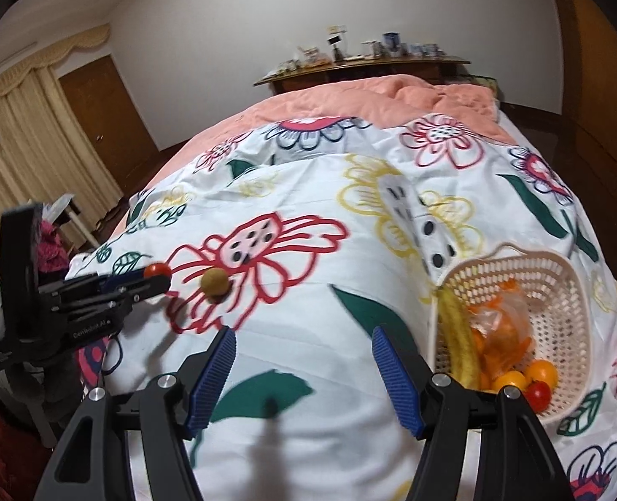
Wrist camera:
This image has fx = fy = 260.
[request] I'm checking: the surface at (394, 143) further than 90 centimetres from the camera? Answer yes or no.
[reply] No.
[request] Under 400 centimetres from the camera, the surface at (321, 52)? Answer yes or no.
[reply] Yes.
[request] What's the depth of the surface at (252, 57) in this frame? Answer in centimeters.
[reply] Measured from the camera, the surface at (252, 57) is 227.2 centimetres away.
